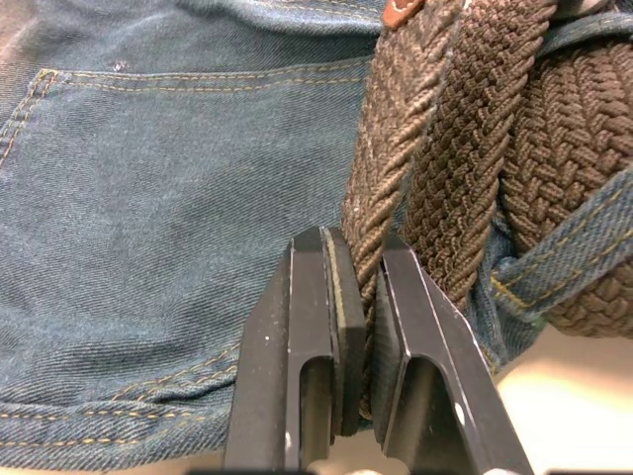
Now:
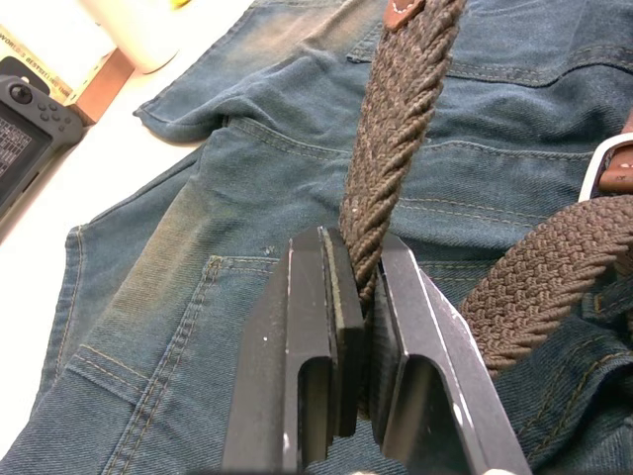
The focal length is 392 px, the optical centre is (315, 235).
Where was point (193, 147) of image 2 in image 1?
out of view
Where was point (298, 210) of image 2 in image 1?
[157, 19]
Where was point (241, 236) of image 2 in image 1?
[84, 48]
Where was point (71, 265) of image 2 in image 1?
out of view
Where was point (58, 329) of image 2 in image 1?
out of view
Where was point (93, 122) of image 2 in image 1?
out of view
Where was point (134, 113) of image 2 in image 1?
out of view
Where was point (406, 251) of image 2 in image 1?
on the gripper
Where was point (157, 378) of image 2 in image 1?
out of view
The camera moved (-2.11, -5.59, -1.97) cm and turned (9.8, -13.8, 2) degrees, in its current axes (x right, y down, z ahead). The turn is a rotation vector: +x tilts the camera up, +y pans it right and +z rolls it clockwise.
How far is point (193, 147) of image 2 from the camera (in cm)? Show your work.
In image 1: out of view, so can't triangulate
Depth: about 36.2 cm
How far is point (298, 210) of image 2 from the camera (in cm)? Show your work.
In image 1: (157, 19)
Lens distortion: small
With the camera's turn undone = (157, 19) rotated by (-9.8, 13.8, -2) degrees = (261, 113)
Parallax in y = 113 - 210 = -97 px
Pixels from centre = 113 - 235 = -122 px
Depth = (focal length * move down - pixels from centre * move ahead) / parallax = (392 * (-5.59) - (-122) * (-1.97)) / (-97) = (-2191.28 - 240.34) / (-97) = -2431.62 / (-97) = 25.1 cm
